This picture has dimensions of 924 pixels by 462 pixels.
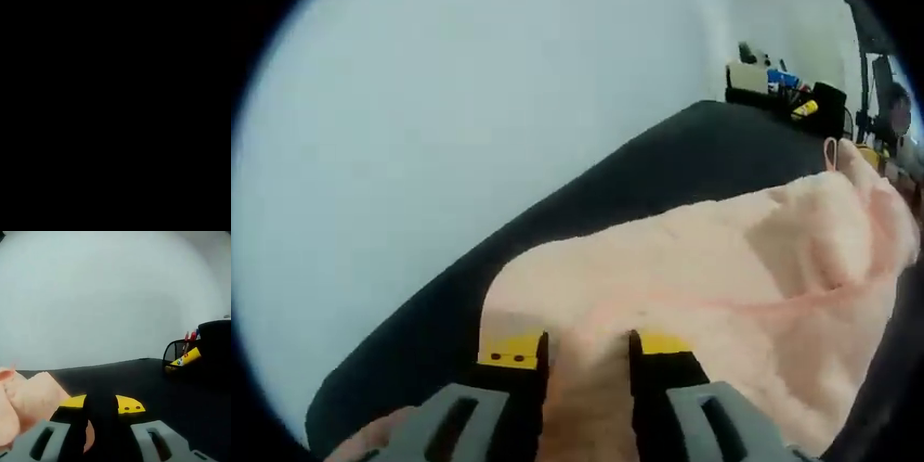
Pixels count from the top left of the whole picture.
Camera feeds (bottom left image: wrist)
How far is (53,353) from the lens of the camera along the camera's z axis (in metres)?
0.462

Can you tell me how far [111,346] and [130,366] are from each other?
0.143m

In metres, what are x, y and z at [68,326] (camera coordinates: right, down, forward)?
(-0.222, -0.096, 0.472)

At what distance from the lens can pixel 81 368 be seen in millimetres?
459

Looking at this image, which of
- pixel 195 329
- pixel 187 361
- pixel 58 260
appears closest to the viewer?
pixel 187 361

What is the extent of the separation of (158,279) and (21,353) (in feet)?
3.032

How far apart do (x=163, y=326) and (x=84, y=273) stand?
1.756 feet

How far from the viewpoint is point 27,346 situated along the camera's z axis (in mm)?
422

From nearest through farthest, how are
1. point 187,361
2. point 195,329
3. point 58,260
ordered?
1. point 187,361
2. point 58,260
3. point 195,329

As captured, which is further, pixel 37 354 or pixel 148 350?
pixel 148 350

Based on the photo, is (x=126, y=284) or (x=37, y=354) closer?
(x=37, y=354)

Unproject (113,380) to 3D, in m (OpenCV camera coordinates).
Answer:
(-0.005, 0.098, 0.304)

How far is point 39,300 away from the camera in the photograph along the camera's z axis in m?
0.427

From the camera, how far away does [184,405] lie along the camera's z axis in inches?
5.43

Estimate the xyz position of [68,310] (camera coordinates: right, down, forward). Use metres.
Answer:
(-0.225, -0.173, 0.468)

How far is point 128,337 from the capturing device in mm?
542

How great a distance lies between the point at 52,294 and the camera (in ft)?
1.453

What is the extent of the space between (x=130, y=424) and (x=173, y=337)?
25.91 inches

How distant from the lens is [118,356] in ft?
1.752

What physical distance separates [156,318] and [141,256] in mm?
456

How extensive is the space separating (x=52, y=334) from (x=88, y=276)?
35.8 centimetres

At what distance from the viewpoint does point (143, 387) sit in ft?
0.790

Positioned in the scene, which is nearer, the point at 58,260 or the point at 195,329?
the point at 58,260
